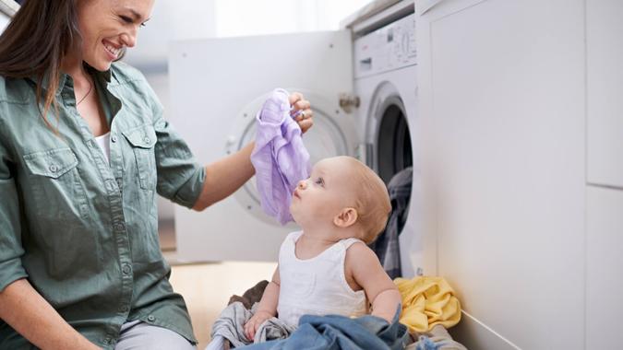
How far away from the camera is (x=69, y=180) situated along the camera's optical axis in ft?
4.04

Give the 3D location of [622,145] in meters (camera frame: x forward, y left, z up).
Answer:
(0.89, -0.41, 0.04)

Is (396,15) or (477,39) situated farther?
(396,15)

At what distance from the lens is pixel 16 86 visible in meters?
1.23

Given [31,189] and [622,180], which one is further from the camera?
[31,189]

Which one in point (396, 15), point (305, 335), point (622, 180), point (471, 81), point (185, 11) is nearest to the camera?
point (622, 180)

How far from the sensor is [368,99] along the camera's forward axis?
7.48 feet

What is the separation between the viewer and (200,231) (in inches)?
104

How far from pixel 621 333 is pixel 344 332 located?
421 mm

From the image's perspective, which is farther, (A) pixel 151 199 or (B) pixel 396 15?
(B) pixel 396 15

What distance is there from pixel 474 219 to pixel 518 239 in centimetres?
17

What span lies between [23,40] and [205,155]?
54.0 inches

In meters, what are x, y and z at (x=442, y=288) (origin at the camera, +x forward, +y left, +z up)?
(1.49, -0.29, -0.25)

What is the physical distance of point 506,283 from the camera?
1.26m

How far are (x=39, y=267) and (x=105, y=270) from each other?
12 cm

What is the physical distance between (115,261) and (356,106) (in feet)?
4.35

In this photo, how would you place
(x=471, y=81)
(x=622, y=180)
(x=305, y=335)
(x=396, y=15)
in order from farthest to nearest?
(x=396, y=15) > (x=471, y=81) > (x=305, y=335) > (x=622, y=180)

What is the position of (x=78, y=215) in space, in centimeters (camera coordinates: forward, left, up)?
(124, 43, -7)

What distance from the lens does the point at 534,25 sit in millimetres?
1088

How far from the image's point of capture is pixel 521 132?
1.16 meters

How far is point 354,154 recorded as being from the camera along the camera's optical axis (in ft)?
7.98

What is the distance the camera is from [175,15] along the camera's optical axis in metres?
3.22

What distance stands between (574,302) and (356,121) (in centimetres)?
147
